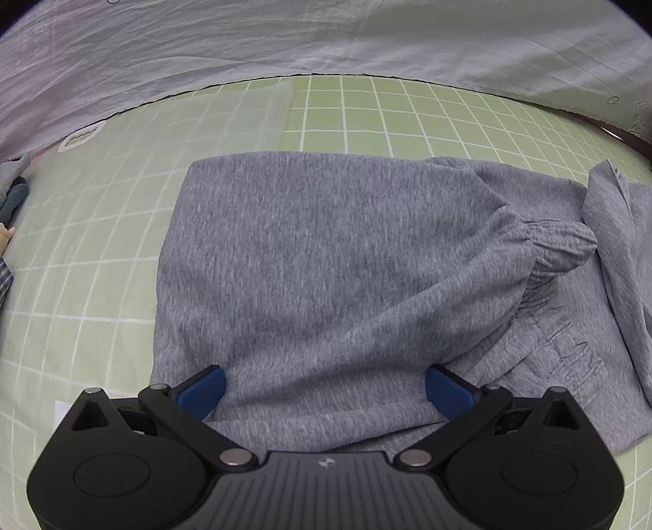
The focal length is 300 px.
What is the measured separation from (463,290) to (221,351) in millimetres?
112

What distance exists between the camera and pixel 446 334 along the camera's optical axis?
12.3cm

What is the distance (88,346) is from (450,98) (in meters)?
0.45

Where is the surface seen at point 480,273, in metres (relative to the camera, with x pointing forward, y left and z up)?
(0.119, -0.067, 0.010)

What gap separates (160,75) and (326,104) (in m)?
0.26

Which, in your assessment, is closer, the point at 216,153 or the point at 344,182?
the point at 344,182

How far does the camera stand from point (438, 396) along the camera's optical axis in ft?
0.39

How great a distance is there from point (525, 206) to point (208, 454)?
260mm

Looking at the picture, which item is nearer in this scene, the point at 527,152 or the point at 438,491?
the point at 438,491

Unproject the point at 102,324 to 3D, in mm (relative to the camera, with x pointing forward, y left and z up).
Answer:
(168, 154, -18)

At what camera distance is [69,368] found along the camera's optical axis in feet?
0.50

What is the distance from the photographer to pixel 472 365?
0.435 ft

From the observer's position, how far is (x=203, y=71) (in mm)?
308

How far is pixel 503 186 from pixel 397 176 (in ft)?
0.39

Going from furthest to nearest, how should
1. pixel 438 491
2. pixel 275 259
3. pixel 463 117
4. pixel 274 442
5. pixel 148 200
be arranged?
pixel 463 117 → pixel 148 200 → pixel 275 259 → pixel 274 442 → pixel 438 491

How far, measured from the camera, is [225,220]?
0.15m

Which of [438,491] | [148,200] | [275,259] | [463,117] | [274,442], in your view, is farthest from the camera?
[463,117]

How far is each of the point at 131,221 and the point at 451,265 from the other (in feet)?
0.77

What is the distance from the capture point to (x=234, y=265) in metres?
0.14

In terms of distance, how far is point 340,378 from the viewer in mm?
131

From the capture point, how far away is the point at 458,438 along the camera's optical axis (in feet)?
0.21

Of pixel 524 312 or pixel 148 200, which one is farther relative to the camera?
pixel 148 200

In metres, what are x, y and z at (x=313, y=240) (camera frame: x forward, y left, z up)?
(0.145, 0.006, 0.027)
